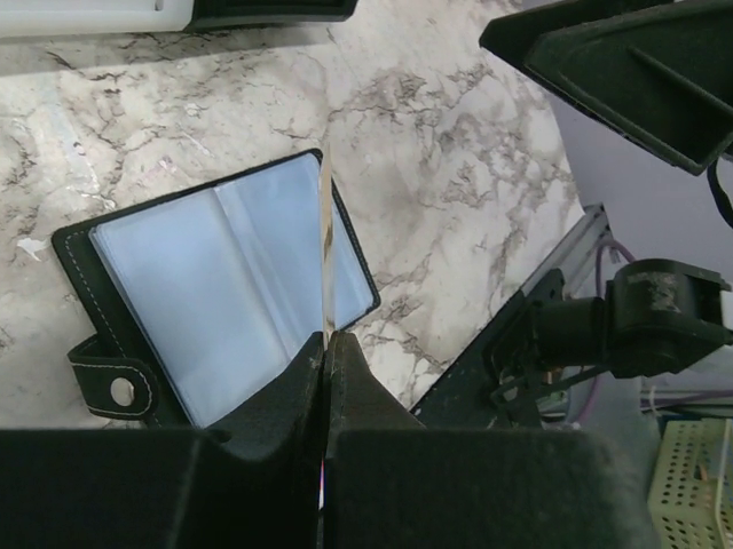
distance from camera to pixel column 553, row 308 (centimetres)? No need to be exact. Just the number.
46
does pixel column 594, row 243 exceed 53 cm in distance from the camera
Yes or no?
Yes.
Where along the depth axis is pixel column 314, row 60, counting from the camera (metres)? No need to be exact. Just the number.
0.31
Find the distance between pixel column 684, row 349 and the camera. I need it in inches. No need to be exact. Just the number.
15
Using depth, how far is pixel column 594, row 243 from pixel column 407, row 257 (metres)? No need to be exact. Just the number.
0.42
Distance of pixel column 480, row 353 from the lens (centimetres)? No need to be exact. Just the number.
41
